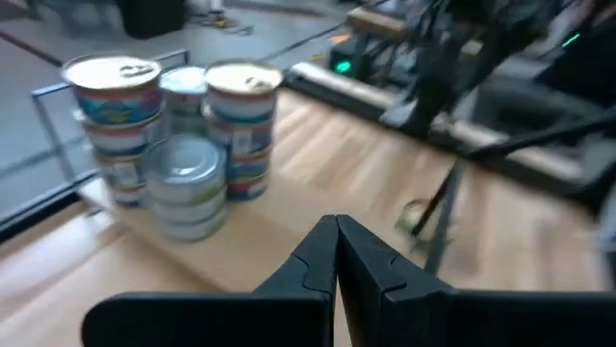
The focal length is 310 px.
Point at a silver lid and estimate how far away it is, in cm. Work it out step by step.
Pixel: (185, 159)
Opposite edges: (145, 159), (223, 159)
Size in the image = 223 - 145 = 78 px
Actual size ≈ 7.8 cm
Depth = focal length × actual size / size in the image = 310 × 7.8 / 78 = 31.0 cm
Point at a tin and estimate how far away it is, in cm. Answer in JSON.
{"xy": [112, 80], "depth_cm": 29.8}
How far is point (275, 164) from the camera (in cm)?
56.9
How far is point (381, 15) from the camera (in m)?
1.652
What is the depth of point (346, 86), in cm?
84.7
